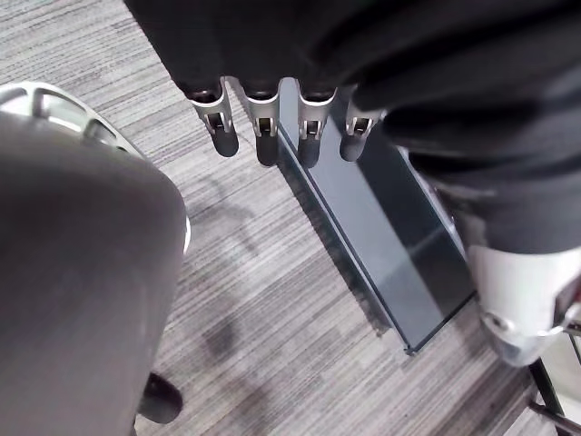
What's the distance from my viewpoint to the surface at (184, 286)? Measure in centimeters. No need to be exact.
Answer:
57 cm.
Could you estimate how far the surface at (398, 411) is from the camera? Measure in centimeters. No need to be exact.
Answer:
71 cm.
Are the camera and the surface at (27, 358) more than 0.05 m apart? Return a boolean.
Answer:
True
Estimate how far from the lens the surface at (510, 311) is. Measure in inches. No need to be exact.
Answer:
4 in.
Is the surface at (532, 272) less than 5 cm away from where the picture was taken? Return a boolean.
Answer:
False
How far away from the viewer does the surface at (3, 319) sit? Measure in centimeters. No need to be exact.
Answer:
10 cm.
